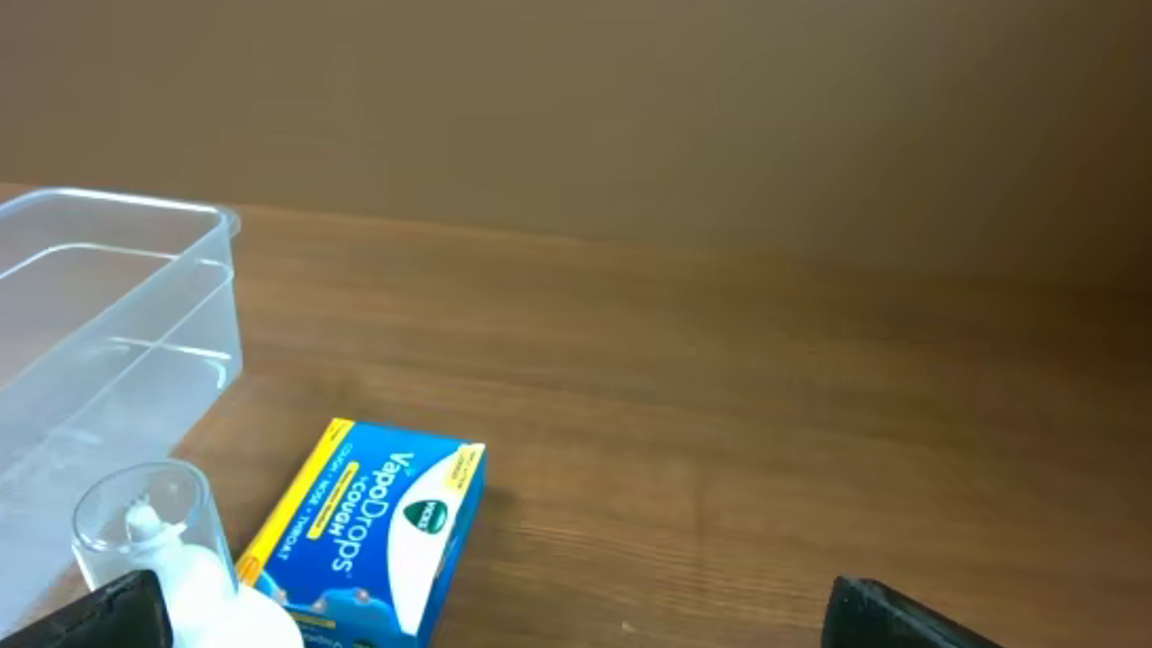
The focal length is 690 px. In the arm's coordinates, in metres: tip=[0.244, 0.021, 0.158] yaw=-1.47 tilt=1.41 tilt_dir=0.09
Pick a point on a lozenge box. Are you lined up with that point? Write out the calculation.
Lozenge box: pixel (349, 556)
Spot straight below the gripper: below the picture
Gap right in the picture ~ -0.058 m
Gap up in the picture ~ 0.125 m
Picture right, in the arm's axes = (cos(yaw), sin(yaw)) = (cos(-1.47), sin(-1.47)) = (0.101, -0.995)
Picture up, in the arm's axes = (-sin(yaw), cos(yaw)) = (0.995, 0.101)
Move = gap right * picture right + gap up * picture up = -0.058 * (0.101, -0.995) + 0.125 * (0.995, 0.101) = (0.119, 0.070) m
Target = tip + move = (0.244, 0.021) + (0.119, 0.070) = (0.363, 0.091) m
Length of the move = sqrt(0.119**2 + 0.070**2) = 0.138 m
Lined up (within 0.02 m)? 0.138 >= 0.02, so no
